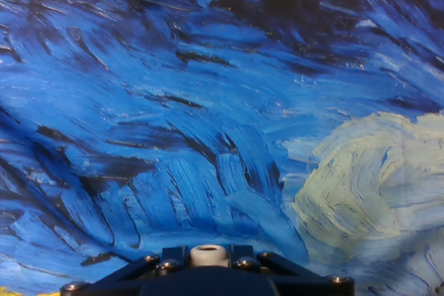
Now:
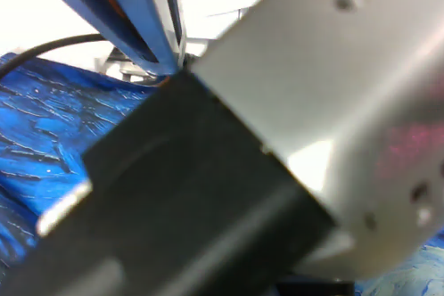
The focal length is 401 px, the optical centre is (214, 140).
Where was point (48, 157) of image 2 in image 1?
[0, 48]
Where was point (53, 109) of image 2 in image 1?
[3, 2]
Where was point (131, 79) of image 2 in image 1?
out of view
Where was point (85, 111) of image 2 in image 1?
[33, 3]
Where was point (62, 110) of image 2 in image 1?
[12, 2]
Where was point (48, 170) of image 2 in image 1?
[1, 61]
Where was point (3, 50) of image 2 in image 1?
out of view
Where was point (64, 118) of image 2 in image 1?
[14, 10]
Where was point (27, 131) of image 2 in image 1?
out of view
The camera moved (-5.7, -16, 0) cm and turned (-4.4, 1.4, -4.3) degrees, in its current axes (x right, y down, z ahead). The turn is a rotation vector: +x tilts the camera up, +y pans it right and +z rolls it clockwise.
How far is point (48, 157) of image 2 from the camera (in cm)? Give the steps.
Same point in image 1: (0, 48)
Lens distortion: small
Corrected for the turn = (0, 48) rotated by (4.4, -1.4, 4.3) degrees = (-9, -3)
Shift in y = -3 − 157 = -160 px
Pixels from centre = -3 − 140 = -143 px
Depth = (focal length × move down − pixels from centre × move ahead) ÷ shift = (401 × (-16) − (-143) × 0) ÷ (-160) = (-6416 − 0) ÷ (-160) = -6416 ÷ (-160) = 40.1 cm
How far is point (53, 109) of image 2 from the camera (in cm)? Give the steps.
Same point in image 1: (3, 2)
Lens distortion: small
Corrected for the turn = (3, 2) rotated by (4.4, -1.4, 4.3) degrees = (-4, -52)
Shift in y = -52 − 109 = -161 px
Pixels from centre = -52 − 140 = -192 px
Depth = (focal length × move down − pixels from centre × move ahead) ÷ shift = (401 × (-16) − (-192) × 0) ÷ (-161) = (-6416 − 0) ÷ (-161) = -6416 ÷ (-161) = 39.9 cm
